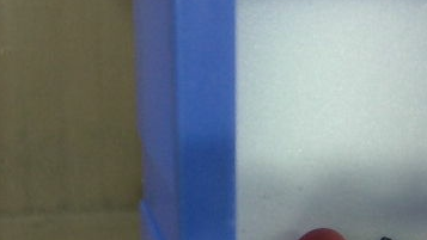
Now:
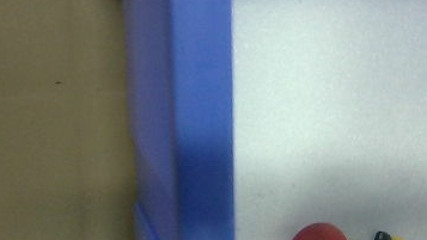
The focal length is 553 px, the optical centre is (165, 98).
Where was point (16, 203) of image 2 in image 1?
out of view
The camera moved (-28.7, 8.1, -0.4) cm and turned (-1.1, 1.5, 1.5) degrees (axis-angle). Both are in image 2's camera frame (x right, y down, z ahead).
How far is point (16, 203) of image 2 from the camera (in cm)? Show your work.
In image 1: out of view, so can't triangulate
Estimated depth ≈ 26.7 cm
